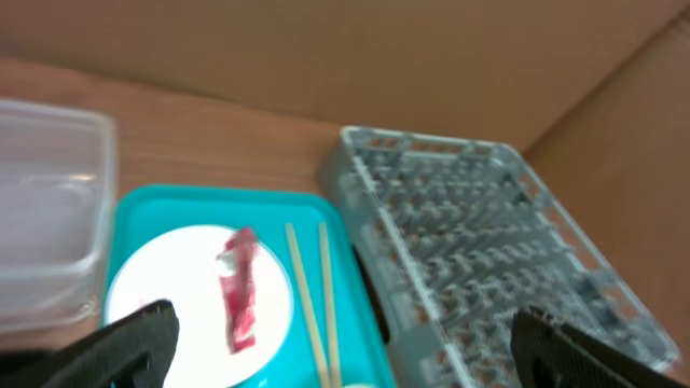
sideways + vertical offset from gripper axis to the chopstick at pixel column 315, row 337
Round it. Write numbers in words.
Four centimetres to the left / twenty-seven centimetres down
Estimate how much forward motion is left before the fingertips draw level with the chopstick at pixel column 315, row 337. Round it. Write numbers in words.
Twenty-four centimetres
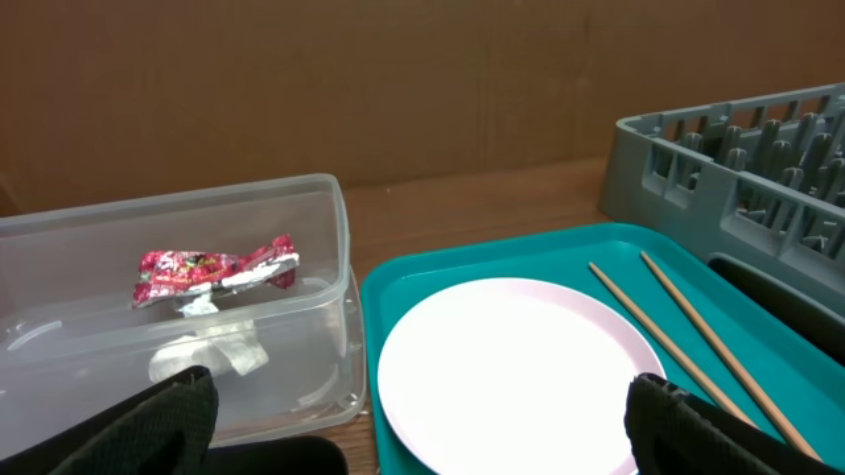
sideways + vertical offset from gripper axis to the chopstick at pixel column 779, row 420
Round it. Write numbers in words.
Twenty-one centimetres to the right / fourteen centimetres down
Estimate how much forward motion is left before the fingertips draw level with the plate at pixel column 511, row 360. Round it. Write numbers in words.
Seventeen centimetres
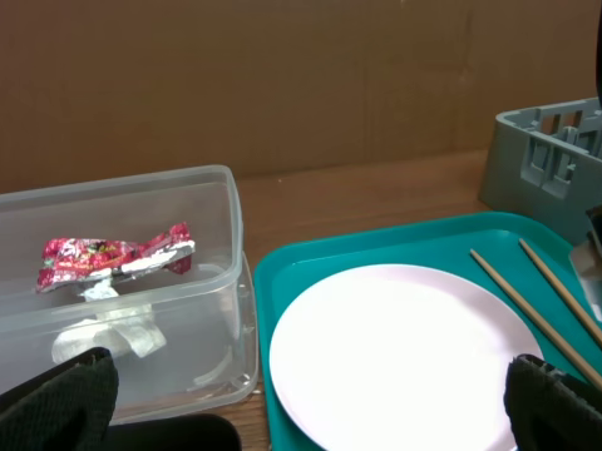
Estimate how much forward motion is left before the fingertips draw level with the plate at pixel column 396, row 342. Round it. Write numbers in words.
Seventeen centimetres
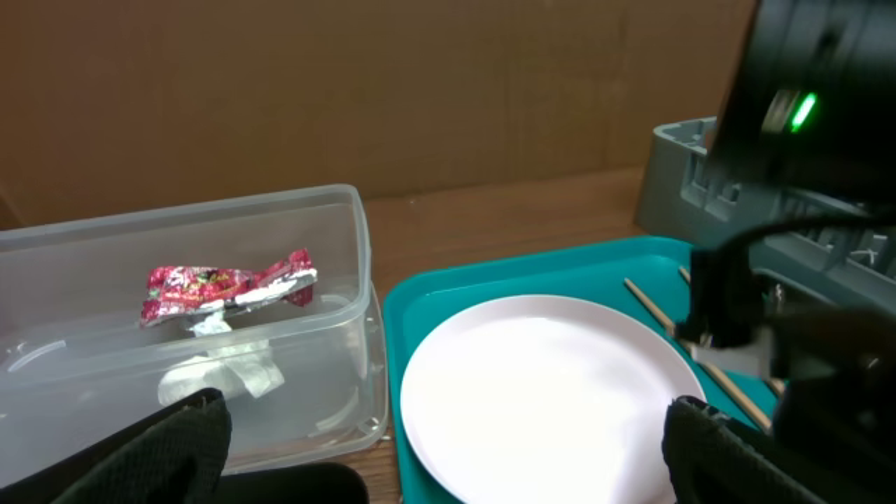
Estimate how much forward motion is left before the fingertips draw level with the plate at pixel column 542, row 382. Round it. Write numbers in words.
Seventeen centimetres
